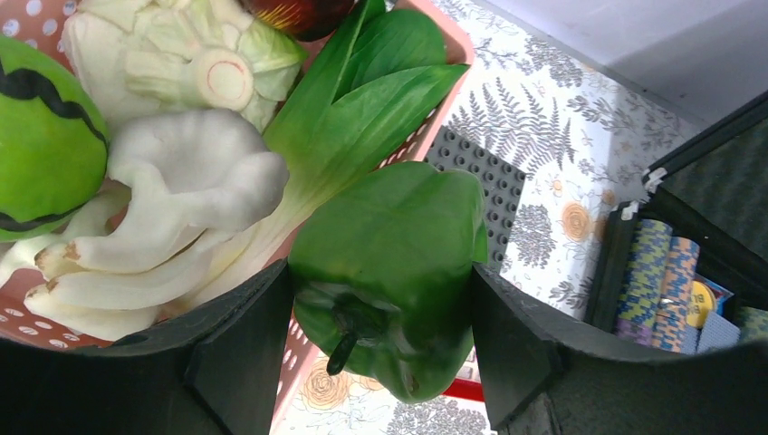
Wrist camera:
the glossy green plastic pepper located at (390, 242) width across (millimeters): 61
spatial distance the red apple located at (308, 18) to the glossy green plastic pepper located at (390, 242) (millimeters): 155
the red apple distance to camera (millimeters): 214
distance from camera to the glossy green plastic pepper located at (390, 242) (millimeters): 125
